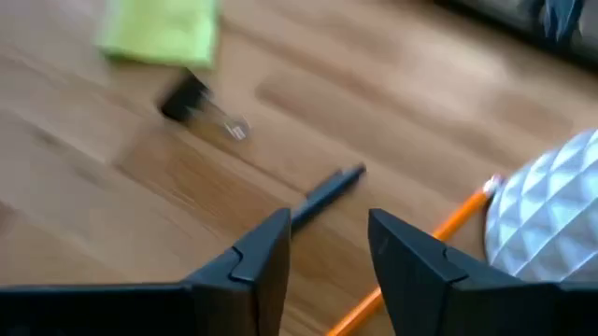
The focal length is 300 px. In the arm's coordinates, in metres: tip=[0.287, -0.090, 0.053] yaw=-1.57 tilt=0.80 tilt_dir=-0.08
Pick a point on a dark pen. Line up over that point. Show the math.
Dark pen: at (329, 194)
Where the gripper would land: (311, 254)
Offset right in the image ≈ 0.012 m
Offset up in the image ≈ 0.039 m
Image right, in the arm's axes = (cos(yaw), sin(yaw)) = (cos(-1.57), sin(-1.57)) = (0.001, -1.000)
Image up, in the arm's axes = (-sin(yaw), cos(yaw)) = (1.000, 0.001)
Move = offset right · image right + offset up · image up = 0.012 · (0.001, -1.000) + 0.039 · (1.000, 0.001) = (0.039, -0.012) m
New position = tip + move = (0.287, -0.090) + (0.039, -0.012) = (0.326, -0.102) m
Distance to move = √(0.039² + (-0.012)²) = 0.041 m
Lined up before the move (within 0.02 m)? 0.041 ≥ 0.02, so no
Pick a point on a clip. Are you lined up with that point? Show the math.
Clip: at (192, 105)
Where the gripper would land: (311, 254)
Offset right in the image ≈ -0.084 m
Offset up in the image ≈ 0.099 m
Image right, in the arm's axes = (cos(yaw), sin(yaw)) = (cos(-1.57), sin(-1.57)) = (0.001, -1.000)
Image up, in the arm's axes = (-sin(yaw), cos(yaw)) = (1.000, 0.001)
Move = offset right · image right + offset up · image up = -0.084 · (0.001, -1.000) + 0.099 · (1.000, 0.001) = (0.099, 0.084) m
New position = tip + move = (0.287, -0.090) + (0.099, 0.084) = (0.386, -0.006) m
Distance to move = √(0.099² + 0.084²) = 0.130 m
Lined up (within 0.02 m)? 0.130 ≥ 0.02, so no
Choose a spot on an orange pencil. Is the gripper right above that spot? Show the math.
Orange pencil: at (454, 221)
Where the gripper would land: (311, 254)
Offset right in the image ≈ 0.096 m
Offset up in the image ≈ 0.024 m
Image right, in the arm's axes = (cos(yaw), sin(yaw)) = (cos(-1.57), sin(-1.57)) = (0.001, -1.000)
Image up, in the arm's axes = (-sin(yaw), cos(yaw)) = (1.000, 0.001)
Move = offset right · image right + offset up · image up = 0.096 · (0.001, -1.000) + 0.024 · (1.000, 0.001) = (0.024, -0.096) m
New position = tip + move = (0.287, -0.090) + (0.024, -0.096) = (0.311, -0.186) m
Distance to move = √(0.024² + (-0.096)²) = 0.099 m
Lined up (within 0.02 m)? 0.099 ≥ 0.02, so no
